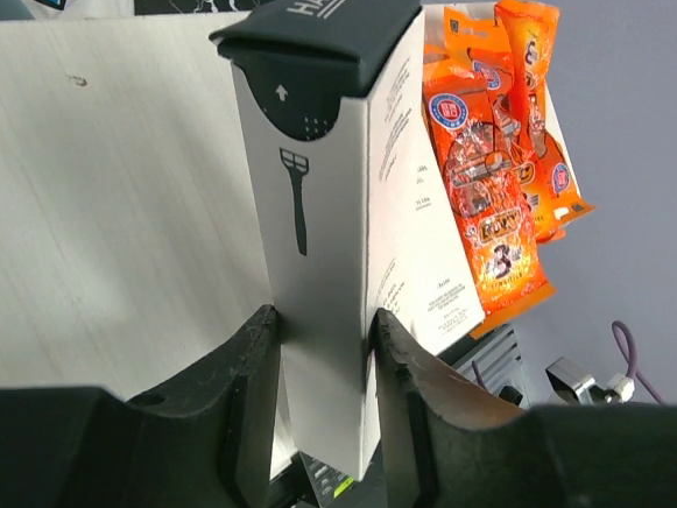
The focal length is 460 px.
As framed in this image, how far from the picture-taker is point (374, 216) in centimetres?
9.9

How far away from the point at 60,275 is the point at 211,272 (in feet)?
0.180

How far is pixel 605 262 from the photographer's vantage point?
2.615ft

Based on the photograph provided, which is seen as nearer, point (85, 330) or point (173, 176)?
point (85, 330)

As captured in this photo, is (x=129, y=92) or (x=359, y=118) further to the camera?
(x=129, y=92)

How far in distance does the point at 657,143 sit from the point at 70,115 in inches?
31.40

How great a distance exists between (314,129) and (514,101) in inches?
11.27

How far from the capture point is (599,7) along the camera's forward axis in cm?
69.0

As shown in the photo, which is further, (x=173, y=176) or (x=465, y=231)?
(x=465, y=231)

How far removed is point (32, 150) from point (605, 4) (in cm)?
81.4

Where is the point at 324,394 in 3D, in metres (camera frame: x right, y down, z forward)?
(-0.005, 0.047, 0.153)

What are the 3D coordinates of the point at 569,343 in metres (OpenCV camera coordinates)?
(0.455, 0.176, 0.892)

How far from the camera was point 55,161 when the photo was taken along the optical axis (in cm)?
15.7

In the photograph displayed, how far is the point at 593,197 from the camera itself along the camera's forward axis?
779mm

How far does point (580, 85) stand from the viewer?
74.0 cm

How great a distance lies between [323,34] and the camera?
0.078m

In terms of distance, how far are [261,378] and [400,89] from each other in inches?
2.53

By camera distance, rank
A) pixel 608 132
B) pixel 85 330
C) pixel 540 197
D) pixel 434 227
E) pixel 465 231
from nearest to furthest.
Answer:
pixel 85 330 → pixel 434 227 → pixel 465 231 → pixel 540 197 → pixel 608 132

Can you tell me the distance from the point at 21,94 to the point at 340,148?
133 millimetres

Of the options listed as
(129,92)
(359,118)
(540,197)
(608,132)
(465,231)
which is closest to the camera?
(359,118)

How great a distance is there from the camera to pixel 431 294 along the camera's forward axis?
8.77 inches

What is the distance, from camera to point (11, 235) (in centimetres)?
14.6

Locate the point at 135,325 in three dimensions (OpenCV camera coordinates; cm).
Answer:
(-7.5, 2.6, 16.7)
